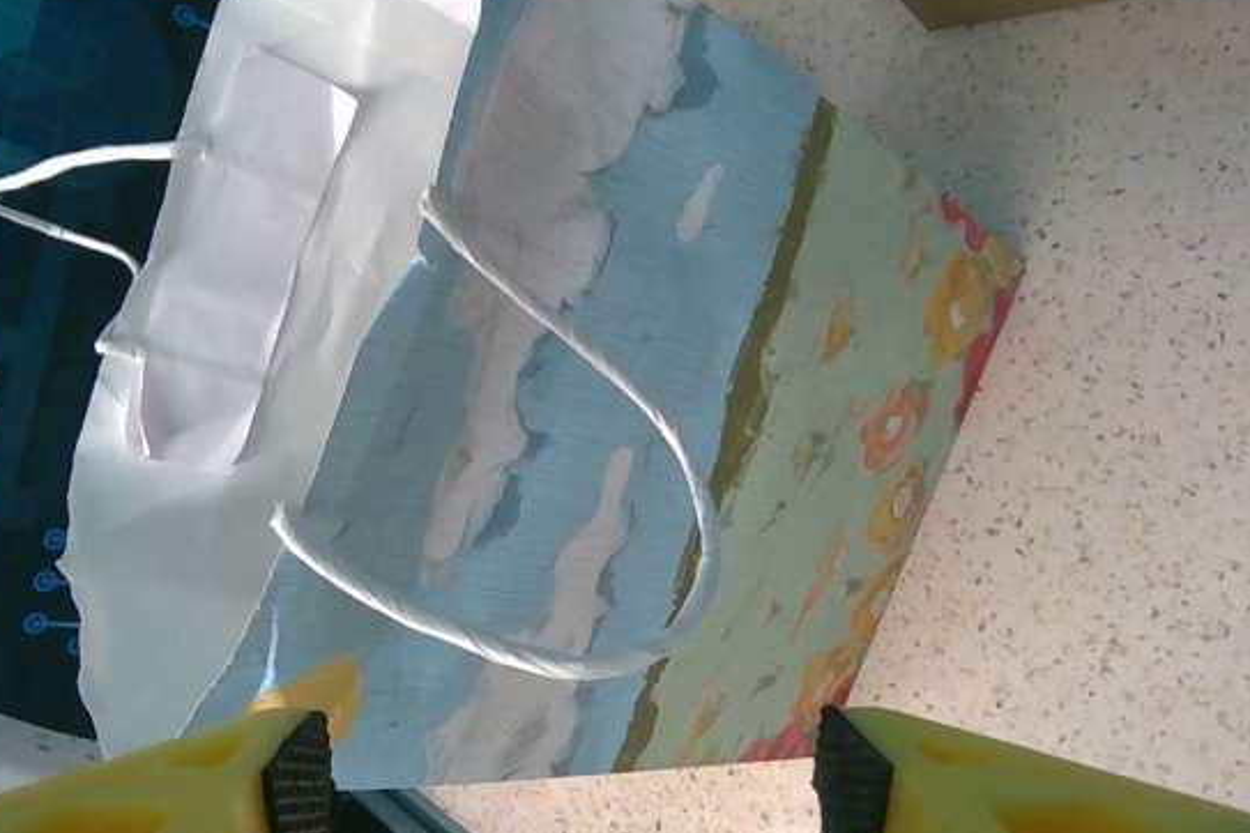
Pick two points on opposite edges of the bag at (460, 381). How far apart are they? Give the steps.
Physical span ≈ 28.3 cm
Edges: (149, 252), (898, 563)
Apparent span = √((898 − 149)² + (563 − 252)²) = 811 px
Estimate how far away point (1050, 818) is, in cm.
7.1
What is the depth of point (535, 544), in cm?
22.7
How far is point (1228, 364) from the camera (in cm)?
28.7
